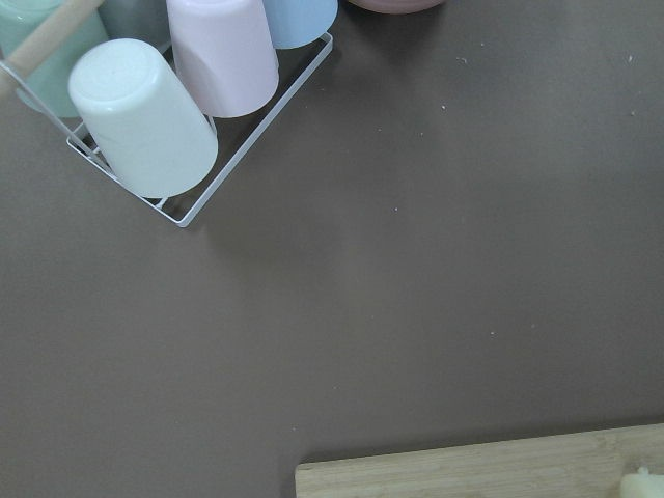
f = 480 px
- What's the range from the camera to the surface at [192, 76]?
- 0.325 m
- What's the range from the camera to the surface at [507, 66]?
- 0.463 m
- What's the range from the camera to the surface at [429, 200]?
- 0.431 m
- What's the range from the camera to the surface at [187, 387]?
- 0.390 m
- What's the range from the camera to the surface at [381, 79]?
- 0.457 m
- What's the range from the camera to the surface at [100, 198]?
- 0.424 m
